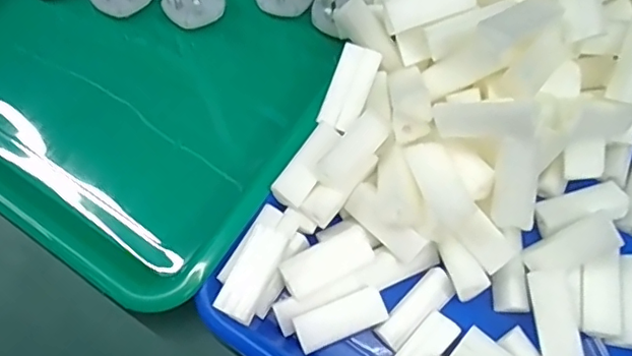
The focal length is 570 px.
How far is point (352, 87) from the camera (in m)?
0.299
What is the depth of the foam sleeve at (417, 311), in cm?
28.7
